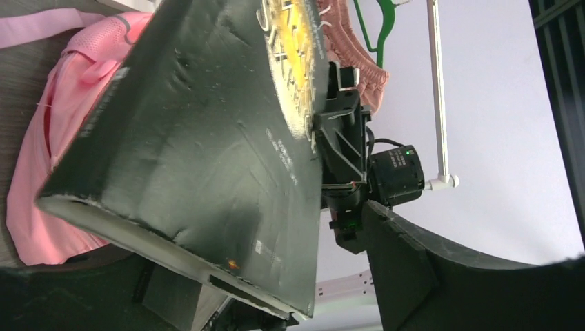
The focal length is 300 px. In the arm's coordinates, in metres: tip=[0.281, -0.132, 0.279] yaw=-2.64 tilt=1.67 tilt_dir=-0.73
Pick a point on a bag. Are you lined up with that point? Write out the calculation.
Bag: pixel (50, 241)
Going straight down, the gripper lands at: (287, 203)
Offset right in the picture ≈ 0.028 m (as if seen from straight overhead; perspective puts the point's pixel left of the landing spot)
Offset up in the picture ≈ 0.075 m (as if seen from straight overhead; perspective puts the point's pixel below the landing spot)
Picture right, in the arm's axes = (cos(yaw), sin(yaw)) = (cos(-2.64), sin(-2.64)) = (-0.877, -0.481)
Picture up, in the arm's axes = (-sin(yaw), cos(yaw)) = (0.481, -0.877)
Move = offset right × picture right + offset up × picture up = 0.028 × (-0.877, -0.481) + 0.075 × (0.481, -0.877) = (0.012, -0.079) m
Goal = tip + move = (0.281, -0.132) + (0.012, -0.079) = (0.293, -0.211) m
Length of the move = √(0.012² + (-0.079)²) = 0.080 m
Lined up (within 0.02 m)? 0.080 ≥ 0.02, so no
